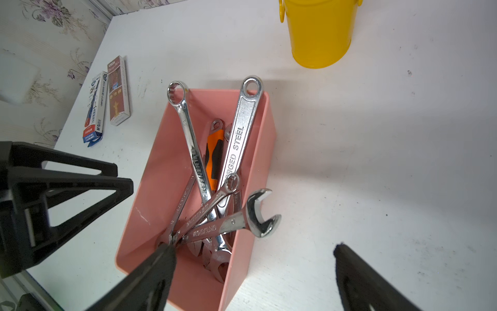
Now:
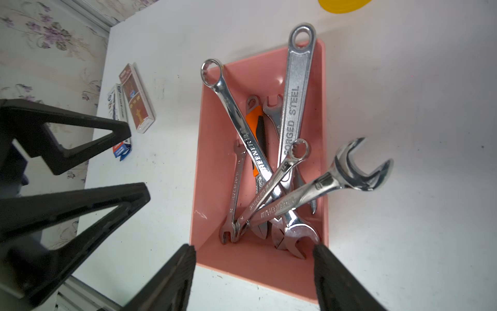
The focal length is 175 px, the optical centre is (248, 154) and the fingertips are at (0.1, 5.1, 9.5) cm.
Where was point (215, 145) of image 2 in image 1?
[170, 156]
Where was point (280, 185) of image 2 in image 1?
[216, 209]
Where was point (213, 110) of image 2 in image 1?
[173, 125]
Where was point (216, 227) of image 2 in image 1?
[153, 235]
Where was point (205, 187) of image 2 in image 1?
[150, 195]
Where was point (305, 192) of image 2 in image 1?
[224, 223]
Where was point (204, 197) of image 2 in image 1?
[147, 204]
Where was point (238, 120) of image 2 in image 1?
[191, 142]
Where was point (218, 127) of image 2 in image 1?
[177, 141]
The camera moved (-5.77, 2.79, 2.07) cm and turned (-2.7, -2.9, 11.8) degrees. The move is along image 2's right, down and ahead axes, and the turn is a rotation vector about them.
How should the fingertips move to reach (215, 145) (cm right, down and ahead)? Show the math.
In image 1: (170, 156)
Lens distortion: small
Corrected for the turn = (170, 156) rotated by (2.7, 2.9, -11.8) degrees = (182, 163)
Shift in x = 182 - 215 = -33 px
Pixels from centre = 182 - 248 = -66 px
Depth = (focal length * move right - pixels from centre * move ahead) / shift = (175 * (-5.77) - (-66) * 2.07) / (-33) = (-1009.75 - (-136.62)) / (-33) = -873.13 / (-33) = 26.5 cm
Right of the camera = (x - centre x) * depth / focal length = (215 - 248) * 26.5 / 175 = -5.0 cm
Down from the camera = (y - centre y) * depth / focal length = (145 - 154) * 26.5 / 175 = -1.4 cm
From the fingertips = (right, down, depth) - fingertips = (-5.0, -1.4, 26.5) - (0.1, 5.1, 9.5) = (-5.1, -6.5, 17.0) cm
Is that point where the fingertips would close? no
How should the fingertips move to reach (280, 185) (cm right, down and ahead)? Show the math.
In image 1: (216, 209)
Lens distortion: small
Corrected for the turn = (216, 209) rotated by (2.7, 2.9, -11.8) degrees = (236, 204)
Shift in x = 236 - 280 = -44 px
Pixels from centre = 236 - 248 = -12 px
Depth = (focal length * move right - pixels from centre * move ahead) / shift = (175 * (-5.77) - (-12) * 2.07) / (-44) = (-1009.75 - (-24.84)) / (-44) = -984.91 / (-44) = 22.4 cm
Right of the camera ≈ 4.1 cm
Down from the camera ≈ 3.7 cm
From the fingertips = (right, down, depth) - fingertips = (4.1, 3.7, 22.4) - (0.1, 5.1, 9.5) = (4.0, -1.4, 12.9) cm
Is that point where the fingertips would close? no
